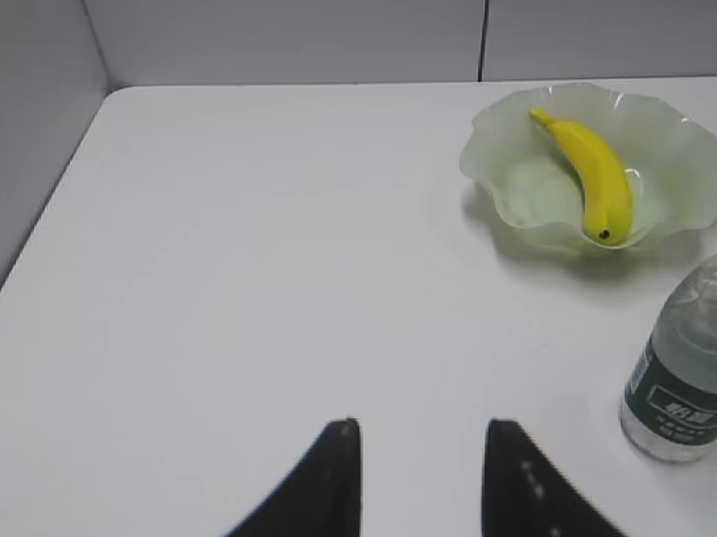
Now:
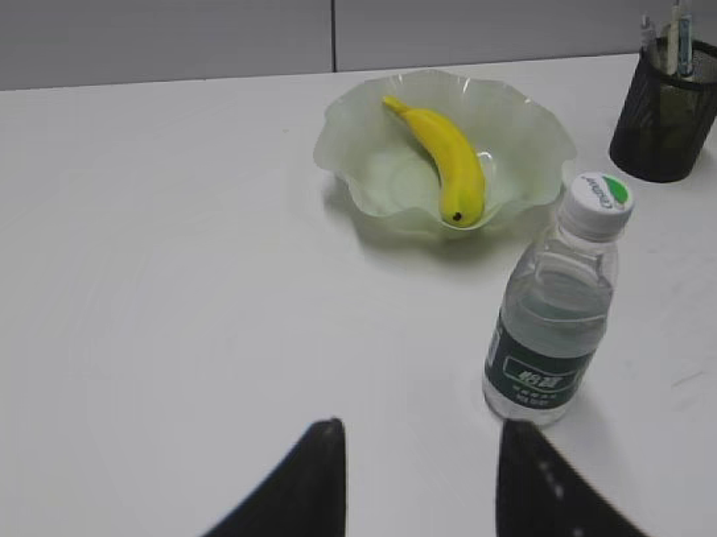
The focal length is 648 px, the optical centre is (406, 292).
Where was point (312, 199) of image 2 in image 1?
[452, 206]
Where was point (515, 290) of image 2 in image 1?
[672, 317]
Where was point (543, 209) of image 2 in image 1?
[694, 233]
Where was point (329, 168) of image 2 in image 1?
[473, 176]
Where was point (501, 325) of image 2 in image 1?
[651, 351]
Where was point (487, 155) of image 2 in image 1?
[635, 172]
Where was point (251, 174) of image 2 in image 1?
[394, 178]
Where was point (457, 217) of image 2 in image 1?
[604, 234]
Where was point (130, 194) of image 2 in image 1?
[282, 190]
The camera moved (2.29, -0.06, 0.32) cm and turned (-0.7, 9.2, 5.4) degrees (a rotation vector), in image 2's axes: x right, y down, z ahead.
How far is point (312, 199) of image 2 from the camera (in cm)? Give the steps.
Same point in image 1: (452, 206)
Lens distortion: small
Without the rotation = (452, 206) rotated by (0.7, -9.2, -5.4) degrees = (339, 199)
Disparity in x = 339 - 312 = 27 px
Pixels from centre = 339 - 406 = -67 px
Depth = (focal length · move right - pixels from centre · move ahead) / disparity = (648 · 2.29 - (-67) · 0.32) / 27 = (1483.92 - (-21.44)) / 27 = 1505.36 / 27 = 55.8 cm
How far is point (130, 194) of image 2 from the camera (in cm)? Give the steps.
Same point in image 1: (282, 190)
Lens distortion: small
Without the rotation = (282, 190) rotated by (0.7, -9.2, -5.4) degrees = (159, 195)
Disparity in x = 159 - 130 = 29 px
Pixels from centre = 159 - 406 = -247 px
Depth = (focal length · move right - pixels from centre · move ahead) / disparity = (648 · 2.29 - (-247) · 0.32) / 29 = (1483.92 - (-79.04)) / 29 = 1562.96 / 29 = 53.9 cm
